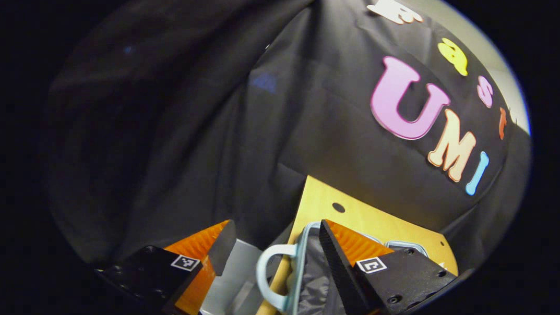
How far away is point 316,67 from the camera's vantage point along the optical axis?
49.1 centimetres

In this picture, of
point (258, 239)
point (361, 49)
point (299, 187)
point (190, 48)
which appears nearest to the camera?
point (190, 48)

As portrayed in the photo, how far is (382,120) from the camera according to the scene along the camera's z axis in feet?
1.679

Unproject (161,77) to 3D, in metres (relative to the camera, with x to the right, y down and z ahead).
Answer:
(-0.287, -0.214, 0.282)

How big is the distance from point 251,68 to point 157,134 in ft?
1.294

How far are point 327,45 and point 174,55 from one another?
1.615 feet

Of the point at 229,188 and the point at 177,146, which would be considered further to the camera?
the point at 229,188

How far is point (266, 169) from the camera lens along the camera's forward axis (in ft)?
2.154

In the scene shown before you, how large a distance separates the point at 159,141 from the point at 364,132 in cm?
67.1

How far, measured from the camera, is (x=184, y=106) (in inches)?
15.56

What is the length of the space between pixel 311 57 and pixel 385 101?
32.0 cm

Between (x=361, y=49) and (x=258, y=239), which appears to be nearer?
(x=361, y=49)

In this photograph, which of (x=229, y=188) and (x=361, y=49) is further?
(x=229, y=188)

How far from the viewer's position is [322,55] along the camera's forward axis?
468 mm

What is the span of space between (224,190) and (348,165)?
0.546 metres

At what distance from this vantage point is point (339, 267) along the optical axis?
0.076 metres

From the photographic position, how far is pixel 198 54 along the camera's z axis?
1.041 feet

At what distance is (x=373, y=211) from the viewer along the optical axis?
1.986ft

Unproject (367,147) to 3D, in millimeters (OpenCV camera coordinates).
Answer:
(326, -39, 564)

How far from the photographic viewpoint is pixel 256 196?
0.724 m

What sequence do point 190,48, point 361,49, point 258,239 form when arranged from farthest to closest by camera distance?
point 258,239, point 361,49, point 190,48

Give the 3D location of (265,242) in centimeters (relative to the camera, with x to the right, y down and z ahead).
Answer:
(-8.2, 55.8, 85.2)

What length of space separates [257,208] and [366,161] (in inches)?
21.08
